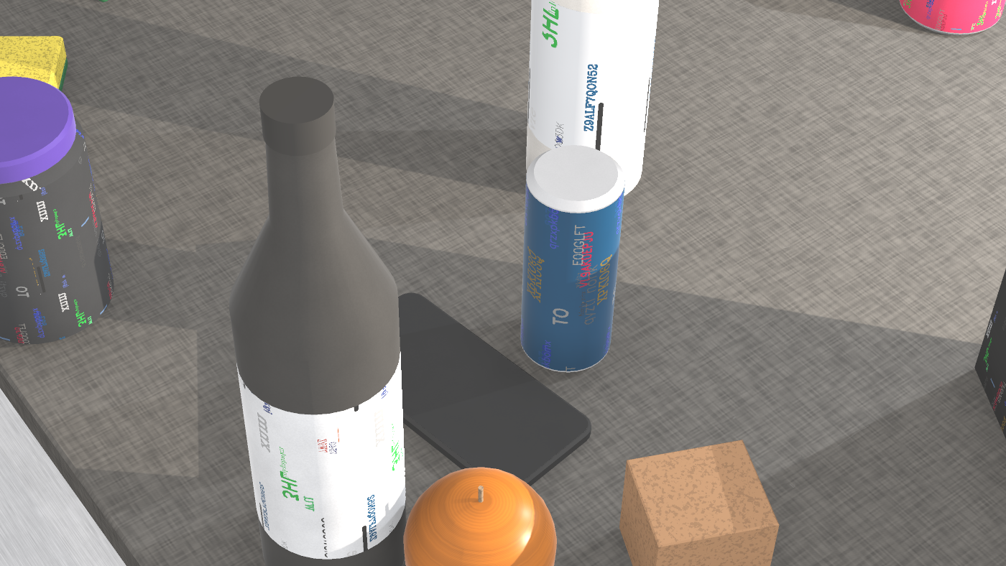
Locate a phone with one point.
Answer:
(479, 399)

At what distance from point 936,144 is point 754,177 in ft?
0.426

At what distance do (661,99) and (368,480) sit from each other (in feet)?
1.479

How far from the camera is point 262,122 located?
2.281 ft

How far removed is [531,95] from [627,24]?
0.093 meters

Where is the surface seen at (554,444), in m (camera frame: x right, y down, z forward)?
(0.028, 0.089, 0.948)

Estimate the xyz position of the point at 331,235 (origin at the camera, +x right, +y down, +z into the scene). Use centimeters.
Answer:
(-7.3, -2.0, 73.3)

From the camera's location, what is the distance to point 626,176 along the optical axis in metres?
1.094

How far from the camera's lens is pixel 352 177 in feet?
3.653

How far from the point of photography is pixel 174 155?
1125 mm

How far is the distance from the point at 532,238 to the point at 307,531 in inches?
8.10

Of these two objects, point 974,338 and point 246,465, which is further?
point 974,338

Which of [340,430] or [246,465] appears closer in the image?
[340,430]

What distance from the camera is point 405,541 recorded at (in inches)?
33.76

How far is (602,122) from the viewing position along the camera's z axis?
1.050m

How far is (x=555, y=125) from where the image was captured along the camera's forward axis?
3.477 ft

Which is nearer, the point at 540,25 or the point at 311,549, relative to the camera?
the point at 311,549

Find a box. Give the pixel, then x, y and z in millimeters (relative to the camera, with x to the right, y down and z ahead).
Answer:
(697, 509), at (97, 113, 856)

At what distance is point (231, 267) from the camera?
3.455 ft
